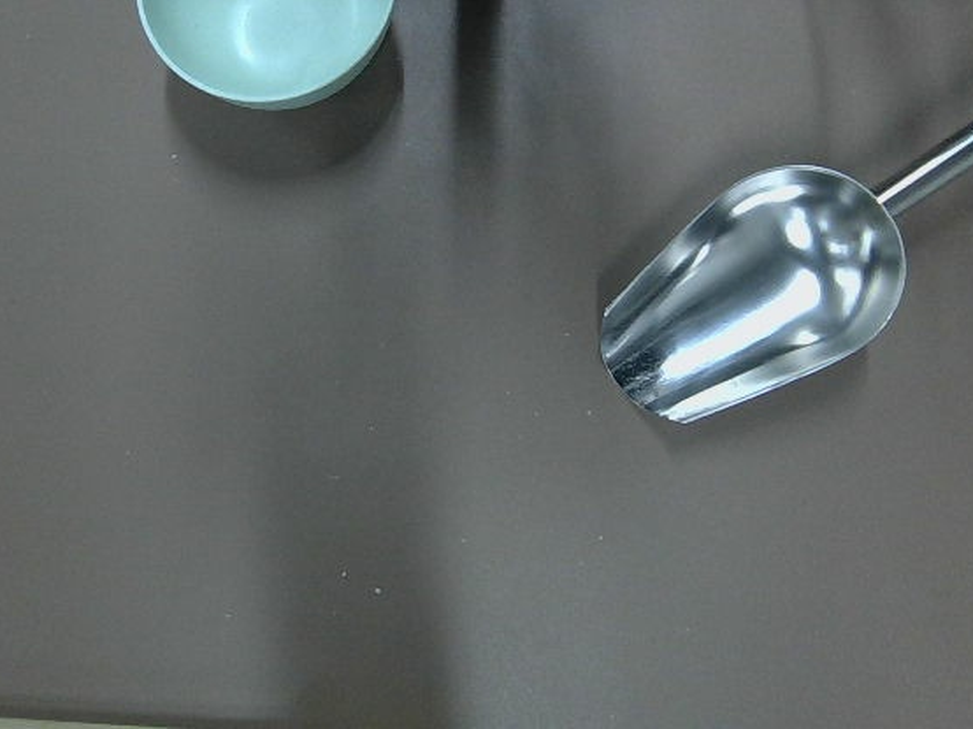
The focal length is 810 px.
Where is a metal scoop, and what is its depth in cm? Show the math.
Pixel: (778, 281)
Edges: (771, 169), (849, 352)
Span in pixels = √((849 - 771)² + (352 - 169)²) = 199 px
True span ≈ 9.6 cm
Distance from the camera = focal length × true span / span in pixels = 810 × 9.6 / 199 = 39.1 cm
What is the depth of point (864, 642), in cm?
40.0
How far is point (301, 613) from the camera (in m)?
0.42
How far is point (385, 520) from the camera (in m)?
0.42
